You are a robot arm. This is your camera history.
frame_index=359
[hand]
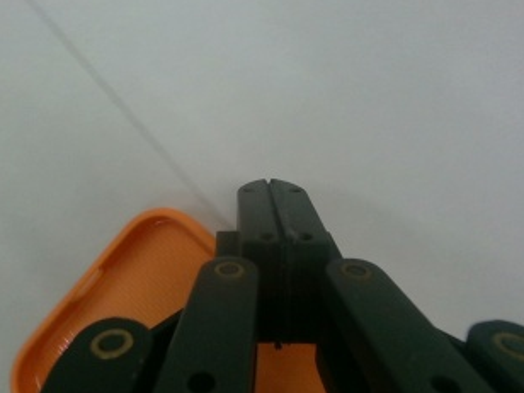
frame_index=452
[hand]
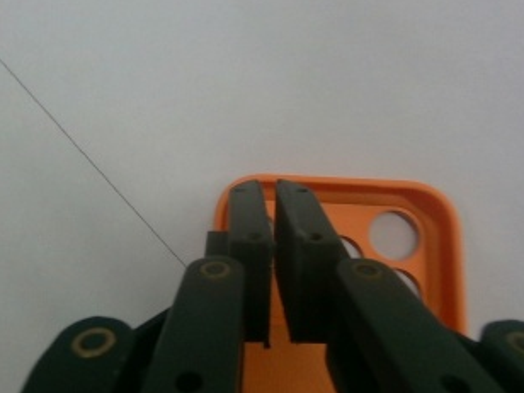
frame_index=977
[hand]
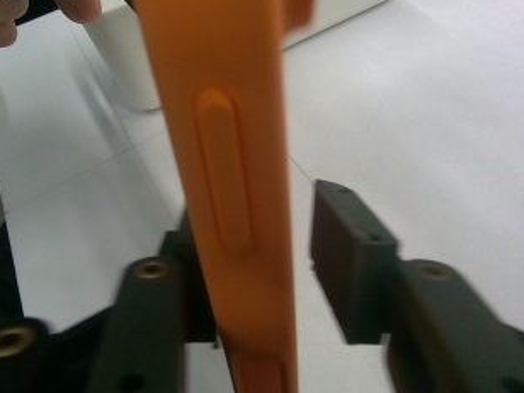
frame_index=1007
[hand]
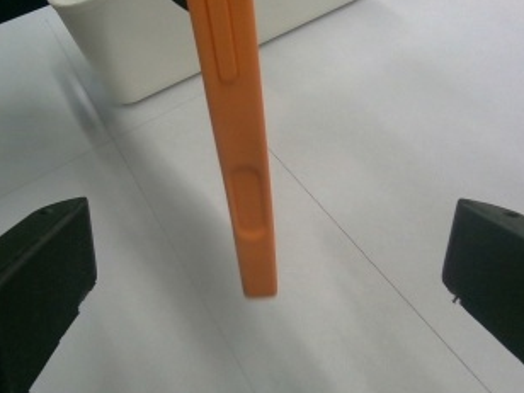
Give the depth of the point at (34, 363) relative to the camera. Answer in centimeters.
7 cm
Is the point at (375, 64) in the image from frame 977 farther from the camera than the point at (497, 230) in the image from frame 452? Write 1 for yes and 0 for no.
1
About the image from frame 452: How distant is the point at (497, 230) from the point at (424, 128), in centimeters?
4 cm
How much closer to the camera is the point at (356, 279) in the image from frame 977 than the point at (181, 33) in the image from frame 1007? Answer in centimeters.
20 cm
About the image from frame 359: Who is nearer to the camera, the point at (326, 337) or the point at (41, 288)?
the point at (326, 337)
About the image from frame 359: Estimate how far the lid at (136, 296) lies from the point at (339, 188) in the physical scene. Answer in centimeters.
7 cm
